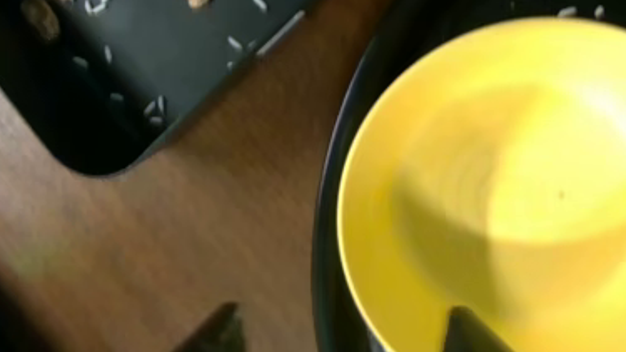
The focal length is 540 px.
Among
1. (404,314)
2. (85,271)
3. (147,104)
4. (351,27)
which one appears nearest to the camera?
(404,314)

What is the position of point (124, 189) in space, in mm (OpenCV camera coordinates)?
(-83, 5, 245)

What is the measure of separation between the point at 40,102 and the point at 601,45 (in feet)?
0.661

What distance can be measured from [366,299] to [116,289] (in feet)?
0.438

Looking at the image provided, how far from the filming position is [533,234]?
19.9 cm

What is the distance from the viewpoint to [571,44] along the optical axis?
0.153 meters

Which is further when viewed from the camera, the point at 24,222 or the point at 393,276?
the point at 24,222

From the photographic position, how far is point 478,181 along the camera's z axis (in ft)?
0.658

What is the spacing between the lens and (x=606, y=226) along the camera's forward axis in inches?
7.51

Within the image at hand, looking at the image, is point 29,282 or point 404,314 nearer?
point 404,314

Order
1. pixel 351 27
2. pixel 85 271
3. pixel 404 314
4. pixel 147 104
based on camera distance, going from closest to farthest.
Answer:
pixel 404 314, pixel 351 27, pixel 147 104, pixel 85 271

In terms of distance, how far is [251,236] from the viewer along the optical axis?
0.234 m

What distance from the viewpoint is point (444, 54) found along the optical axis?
0.501 feet

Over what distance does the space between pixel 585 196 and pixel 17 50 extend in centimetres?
23.5

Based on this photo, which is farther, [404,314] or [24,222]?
[24,222]

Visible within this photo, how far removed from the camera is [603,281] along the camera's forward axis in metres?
0.190

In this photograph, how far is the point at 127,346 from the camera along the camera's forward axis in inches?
10.08

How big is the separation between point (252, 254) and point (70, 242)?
0.088 m

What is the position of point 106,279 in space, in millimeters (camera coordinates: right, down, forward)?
(-94, 47, 254)

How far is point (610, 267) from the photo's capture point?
19.0 centimetres

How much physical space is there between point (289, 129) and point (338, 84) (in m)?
0.027

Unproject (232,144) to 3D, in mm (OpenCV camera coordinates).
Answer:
(-33, -14, 230)

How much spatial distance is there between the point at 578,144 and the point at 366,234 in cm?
8.2
